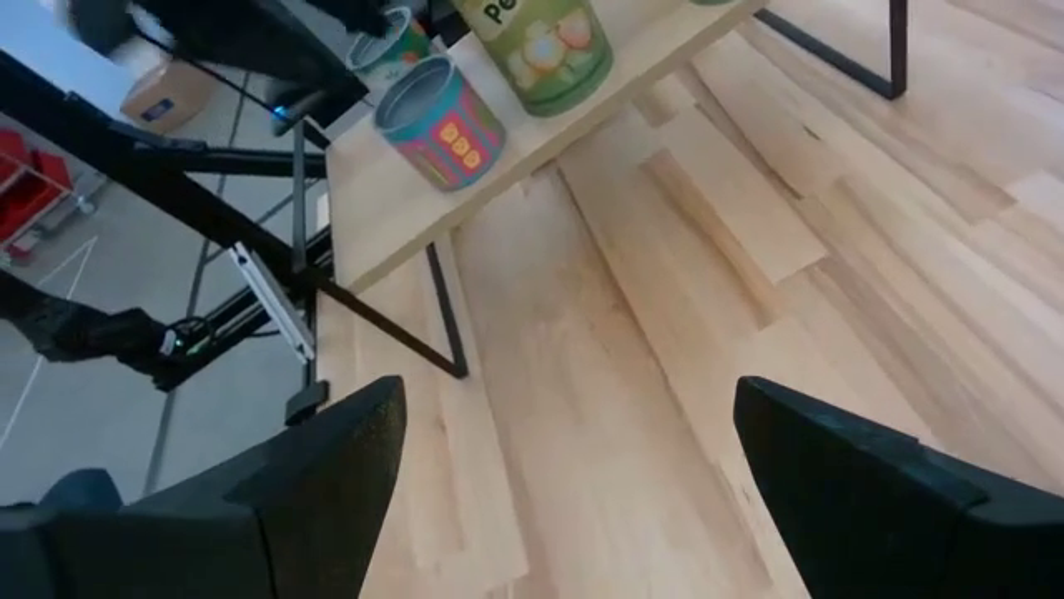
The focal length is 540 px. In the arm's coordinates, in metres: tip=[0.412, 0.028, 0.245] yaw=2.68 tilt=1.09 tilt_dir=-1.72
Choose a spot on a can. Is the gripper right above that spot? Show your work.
Can: at (438, 123)
Spot straight below the gripper: (791, 584)
Offset right in the picture ≈ -0.103 m
Offset up in the picture ≈ 0.226 m
Picture right, in the arm's axes = (cos(yaw), sin(yaw)) = (cos(2.68), sin(2.68)) = (-0.895, 0.445)
Picture up, in the arm's axes = (-sin(yaw), cos(yaw)) = (-0.445, -0.895)
Move = offset right × picture right + offset up × picture up = -0.103 × (-0.895, 0.445) + 0.226 × (-0.445, -0.895) = (-0.008, -0.248) m
Goal = tip + move = (0.412, 0.028) + (-0.008, -0.248) = (0.404, -0.220) m
Length of the move = √((-0.008)² + (-0.248)²) = 0.248 m
Lined up (within 0.02 m)? 0.248 ≥ 0.02, so no
